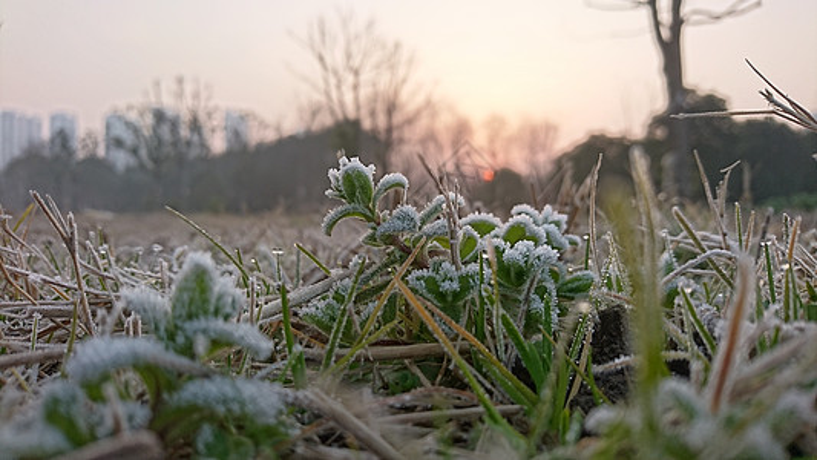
the frosty plant near (459, 278) camera range: 28 cm.
camera-to-spot at pixel (394, 365) distance: 28 cm.
the spot at pixel (514, 269) range from camera: 28 cm.
the green leaf near (526, 351) observed depth: 25 cm.
range to the spot at pixel (647, 315): 18 cm.
camera range to the spot at pixel (390, 301): 29 cm.
